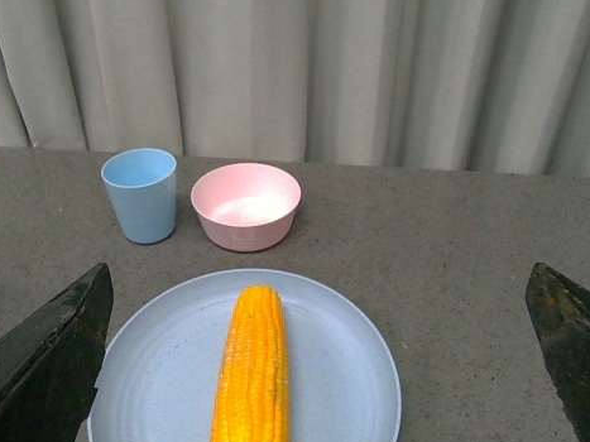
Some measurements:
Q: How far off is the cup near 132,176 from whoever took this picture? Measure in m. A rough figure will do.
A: 0.57 meters
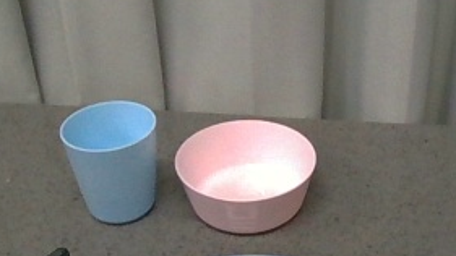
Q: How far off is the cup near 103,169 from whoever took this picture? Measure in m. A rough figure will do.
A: 0.51 meters
